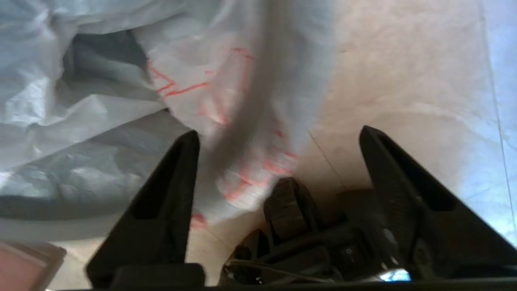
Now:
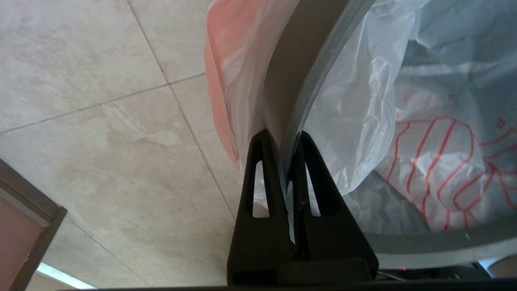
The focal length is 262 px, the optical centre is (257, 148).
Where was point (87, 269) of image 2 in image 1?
out of view
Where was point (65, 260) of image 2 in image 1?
out of view
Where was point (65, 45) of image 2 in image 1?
out of view
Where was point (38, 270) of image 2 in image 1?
out of view
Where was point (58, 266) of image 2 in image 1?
out of view
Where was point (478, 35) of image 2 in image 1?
out of view
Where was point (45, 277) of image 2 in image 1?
out of view
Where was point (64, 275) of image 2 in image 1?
out of view
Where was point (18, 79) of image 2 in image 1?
out of view
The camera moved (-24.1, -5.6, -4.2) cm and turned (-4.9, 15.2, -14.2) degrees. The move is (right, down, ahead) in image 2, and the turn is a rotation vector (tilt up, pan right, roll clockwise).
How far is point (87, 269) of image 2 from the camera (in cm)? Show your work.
Match in image 1: out of view, so can't triangulate
Depth ~ 63.6 cm
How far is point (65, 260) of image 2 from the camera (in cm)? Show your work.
Match in image 1: out of view, so can't triangulate
Depth ~ 60.7 cm
